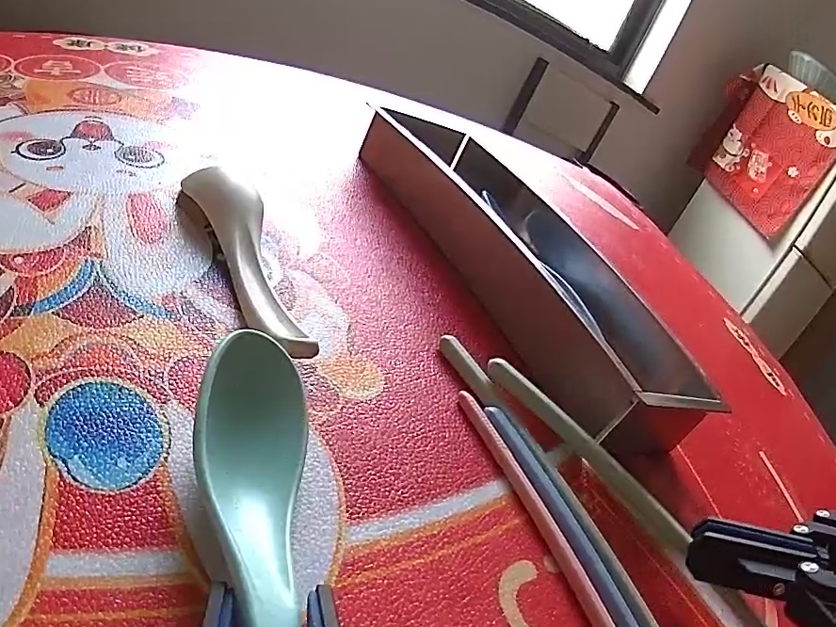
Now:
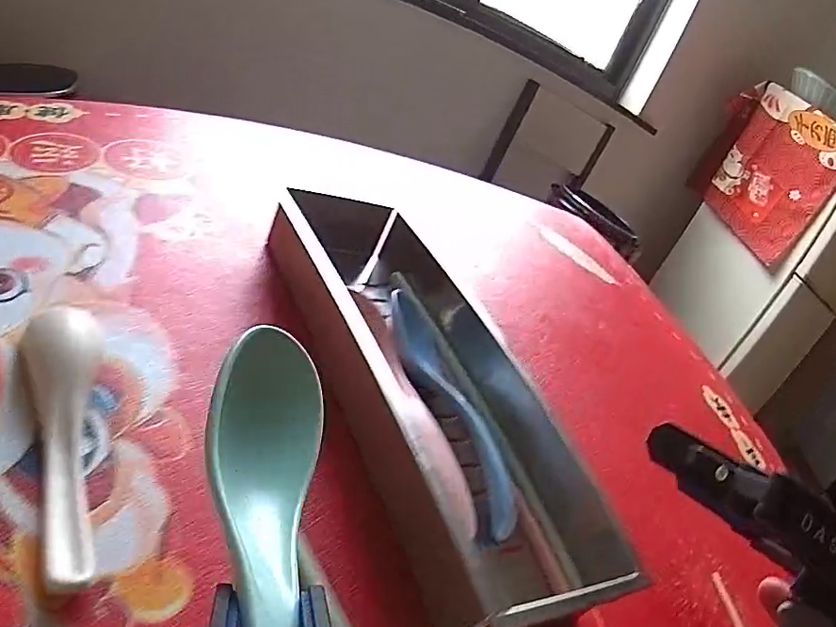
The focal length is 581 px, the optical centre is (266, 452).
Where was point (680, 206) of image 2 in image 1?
[682, 183]
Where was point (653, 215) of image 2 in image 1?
[656, 191]
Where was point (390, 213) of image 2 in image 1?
[463, 137]
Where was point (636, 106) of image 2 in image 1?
[640, 86]
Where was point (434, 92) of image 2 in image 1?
[449, 67]
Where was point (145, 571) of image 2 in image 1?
[341, 362]
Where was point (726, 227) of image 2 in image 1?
[727, 202]
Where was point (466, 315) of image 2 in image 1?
[543, 217]
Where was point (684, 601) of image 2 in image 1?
[743, 464]
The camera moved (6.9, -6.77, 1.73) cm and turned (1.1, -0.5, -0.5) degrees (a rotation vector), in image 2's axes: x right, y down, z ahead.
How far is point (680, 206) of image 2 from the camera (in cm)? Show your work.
Same point in image 1: (682, 183)
Lens distortion: too large to triangulate
Depth ≈ 149.2 cm
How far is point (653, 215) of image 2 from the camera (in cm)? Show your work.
Same point in image 1: (656, 191)
Lens distortion: too large to triangulate
Depth ≈ 156.2 cm
